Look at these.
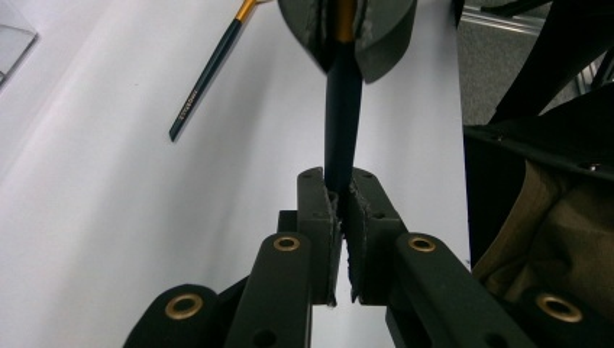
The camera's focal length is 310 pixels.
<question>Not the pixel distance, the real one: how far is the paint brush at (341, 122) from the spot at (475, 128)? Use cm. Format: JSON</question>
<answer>{"answer_cm": 40.3}</answer>
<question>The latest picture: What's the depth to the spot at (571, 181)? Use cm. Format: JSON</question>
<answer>{"answer_cm": 30.1}</answer>
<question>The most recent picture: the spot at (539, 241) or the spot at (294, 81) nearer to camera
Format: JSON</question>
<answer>{"answer": "spot at (294, 81)"}</answer>
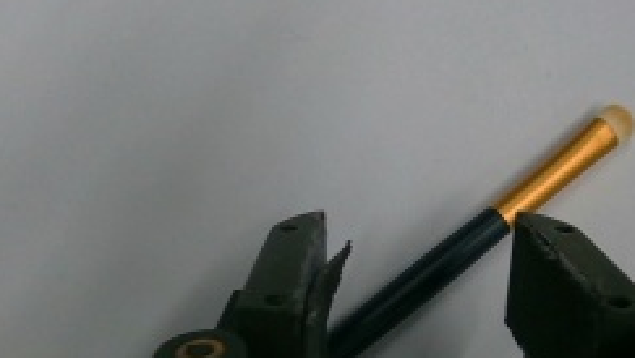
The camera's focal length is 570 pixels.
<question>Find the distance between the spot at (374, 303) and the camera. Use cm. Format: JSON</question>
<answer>{"answer_cm": 11.6}</answer>
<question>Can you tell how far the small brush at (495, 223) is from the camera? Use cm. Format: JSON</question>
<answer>{"answer_cm": 12.0}</answer>
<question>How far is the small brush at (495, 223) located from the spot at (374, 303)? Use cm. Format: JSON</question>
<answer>{"answer_cm": 3.2}</answer>
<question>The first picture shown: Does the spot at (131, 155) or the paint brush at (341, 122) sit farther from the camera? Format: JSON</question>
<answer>{"answer": "spot at (131, 155)"}</answer>
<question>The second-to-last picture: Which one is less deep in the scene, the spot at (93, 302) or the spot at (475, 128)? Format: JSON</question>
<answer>{"answer": "spot at (93, 302)"}</answer>
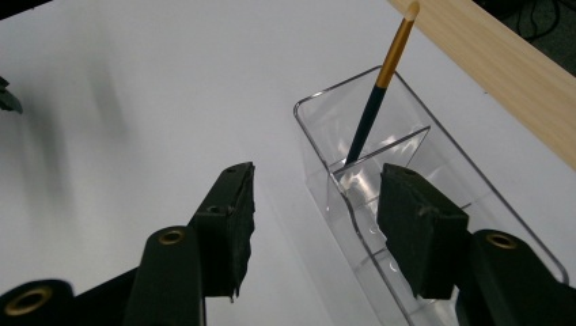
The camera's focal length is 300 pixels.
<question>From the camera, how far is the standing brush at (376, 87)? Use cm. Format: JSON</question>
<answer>{"answer_cm": 16.3}</answer>
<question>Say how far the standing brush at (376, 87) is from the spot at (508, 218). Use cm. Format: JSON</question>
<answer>{"answer_cm": 8.9}</answer>
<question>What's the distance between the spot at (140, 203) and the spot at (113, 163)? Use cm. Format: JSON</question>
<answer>{"answer_cm": 5.3}</answer>
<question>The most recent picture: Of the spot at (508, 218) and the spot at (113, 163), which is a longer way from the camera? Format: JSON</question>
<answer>{"answer": "spot at (113, 163)"}</answer>
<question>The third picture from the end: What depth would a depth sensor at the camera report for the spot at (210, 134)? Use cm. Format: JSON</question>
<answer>{"answer_cm": 20.6}</answer>
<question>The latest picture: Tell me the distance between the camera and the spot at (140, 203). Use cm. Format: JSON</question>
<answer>{"answer_cm": 25.4}</answer>
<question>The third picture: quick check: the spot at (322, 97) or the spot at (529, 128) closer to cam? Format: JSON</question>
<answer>{"answer": "spot at (322, 97)"}</answer>
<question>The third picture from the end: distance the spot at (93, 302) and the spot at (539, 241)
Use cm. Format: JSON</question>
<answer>{"answer_cm": 33.9}</answer>
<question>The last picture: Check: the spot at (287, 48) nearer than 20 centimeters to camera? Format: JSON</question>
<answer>{"answer": false}</answer>
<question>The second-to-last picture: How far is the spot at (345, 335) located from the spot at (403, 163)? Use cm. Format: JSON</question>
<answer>{"answer_cm": 4.2}</answer>
